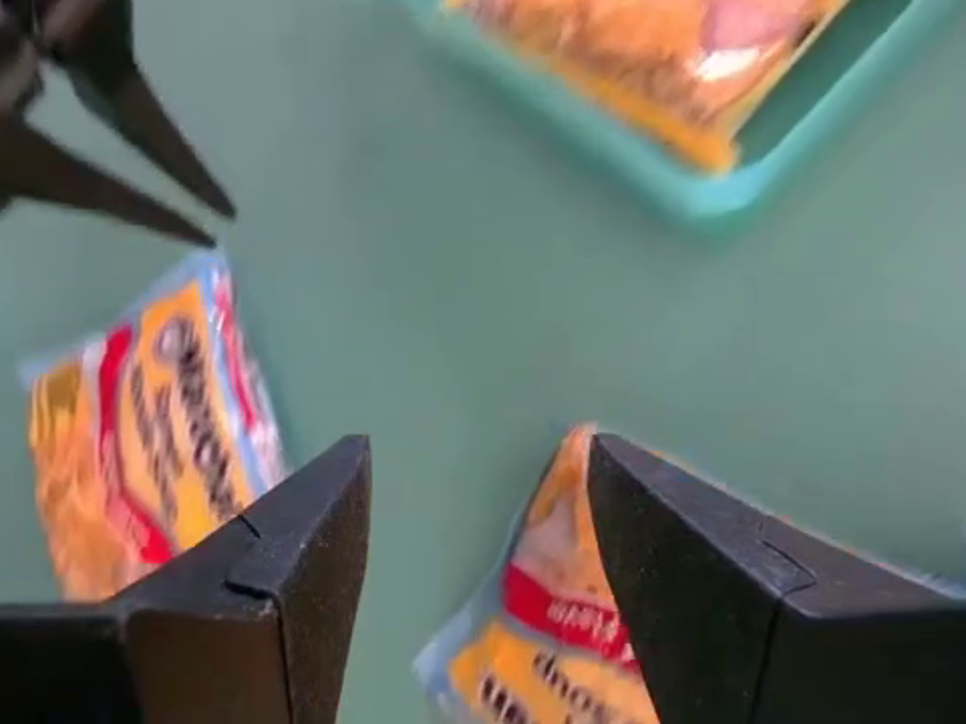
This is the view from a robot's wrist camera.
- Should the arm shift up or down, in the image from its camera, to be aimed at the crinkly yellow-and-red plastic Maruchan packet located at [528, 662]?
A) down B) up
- A) down
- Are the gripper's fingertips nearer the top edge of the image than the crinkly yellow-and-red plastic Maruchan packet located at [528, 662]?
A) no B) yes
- B) yes
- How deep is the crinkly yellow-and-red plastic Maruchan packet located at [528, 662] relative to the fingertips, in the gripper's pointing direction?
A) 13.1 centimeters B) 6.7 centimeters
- B) 6.7 centimeters
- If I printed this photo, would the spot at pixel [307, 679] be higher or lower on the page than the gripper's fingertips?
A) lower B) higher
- A) lower
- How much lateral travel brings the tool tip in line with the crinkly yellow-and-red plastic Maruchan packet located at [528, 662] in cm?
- right 1.9 centimeters
